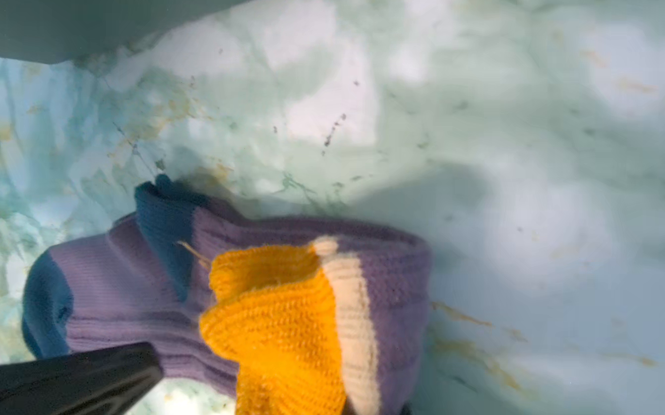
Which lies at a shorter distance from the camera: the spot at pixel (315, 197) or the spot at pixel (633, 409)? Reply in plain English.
The nearer one is the spot at pixel (633, 409).
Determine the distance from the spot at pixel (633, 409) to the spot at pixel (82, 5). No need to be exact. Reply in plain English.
Roughly 197 mm.
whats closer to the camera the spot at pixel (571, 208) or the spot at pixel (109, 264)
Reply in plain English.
The spot at pixel (571, 208) is nearer the lens.
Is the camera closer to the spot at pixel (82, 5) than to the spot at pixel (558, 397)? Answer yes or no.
No
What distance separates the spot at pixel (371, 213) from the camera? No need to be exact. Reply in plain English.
It's roughly 106 mm from the lens.
